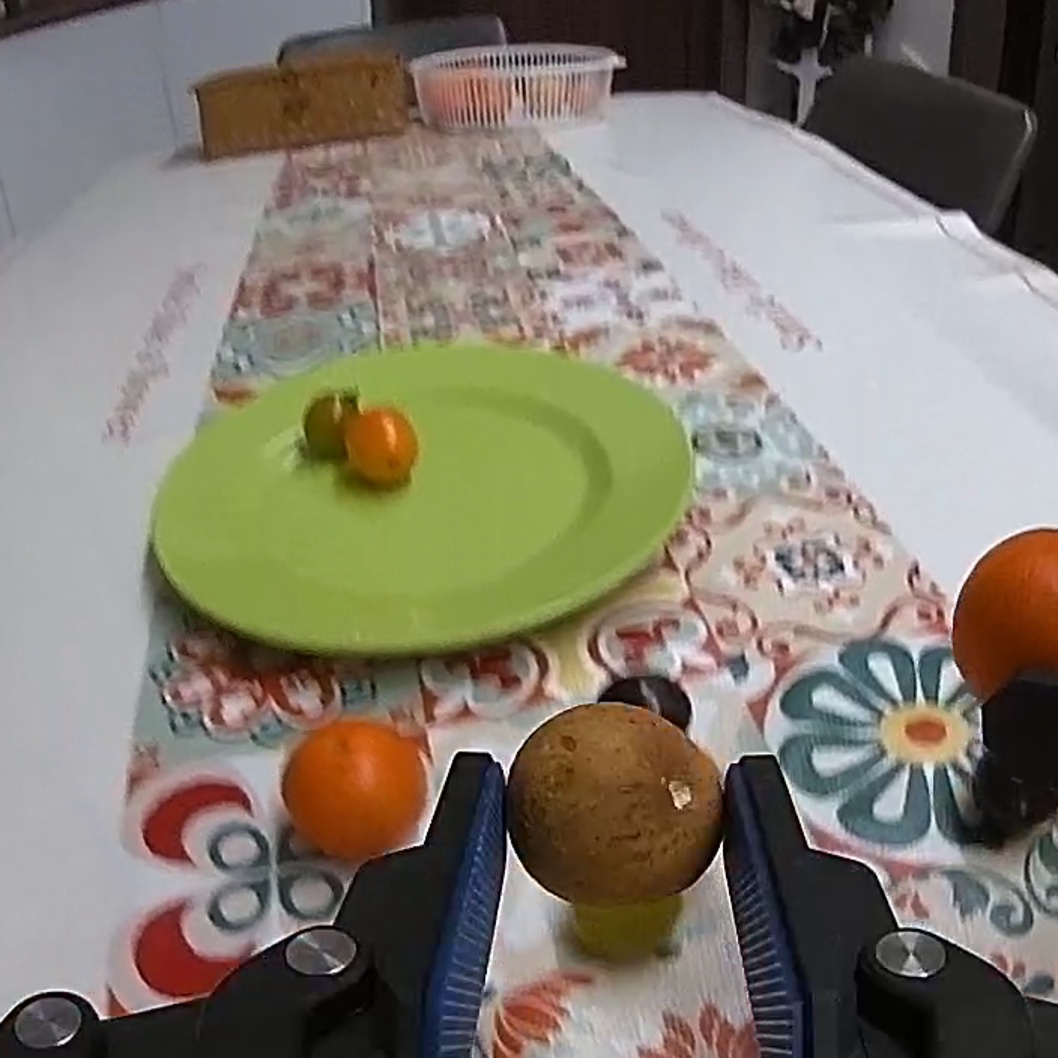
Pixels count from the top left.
[request] Which border of the image, left or right, is nearer to the wooden box @ (299, 105)?
[reply] left
[request] If this photo were converted to a disparity image with closer points shown lighter, which would be lighter, the small orange fruit @ (379, 444) or the round brown fruit @ (612, 800)?
[reply] the round brown fruit
[request] In a 1x2 grid whose cells are indexed by increasing x, which cell contains the wooden box @ (299, 105), column 1 or column 0?
[reply] column 0
